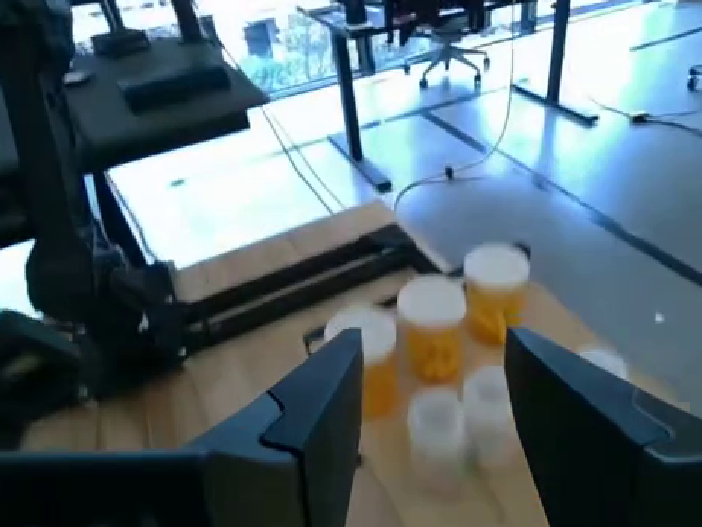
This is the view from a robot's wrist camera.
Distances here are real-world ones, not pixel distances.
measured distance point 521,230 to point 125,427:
189 centimeters
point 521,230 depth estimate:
211 centimeters
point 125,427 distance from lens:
54 centimeters
